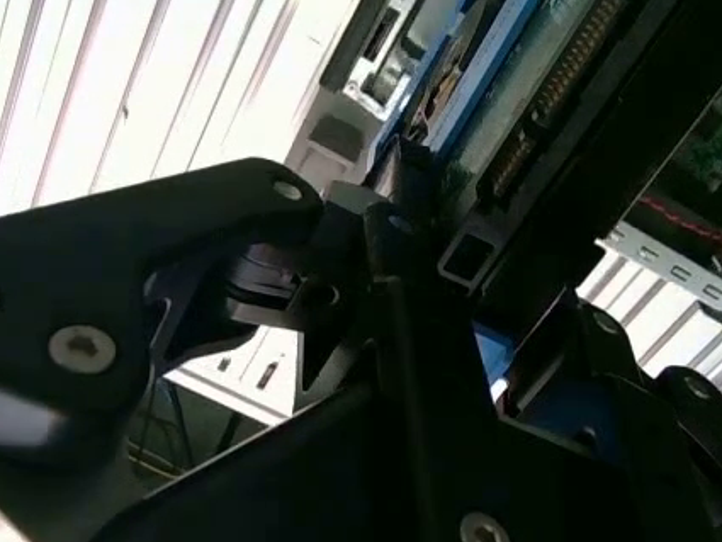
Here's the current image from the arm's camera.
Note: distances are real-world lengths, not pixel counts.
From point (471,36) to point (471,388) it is 116 mm.
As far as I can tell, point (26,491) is 65 mm from the camera.
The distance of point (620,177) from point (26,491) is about 91 mm.
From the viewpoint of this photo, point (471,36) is 170 mm away.
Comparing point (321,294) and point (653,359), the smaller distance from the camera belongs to point (321,294).
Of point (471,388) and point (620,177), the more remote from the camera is point (620,177).
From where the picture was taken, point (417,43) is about 316 mm away.
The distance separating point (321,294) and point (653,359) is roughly 539 mm.
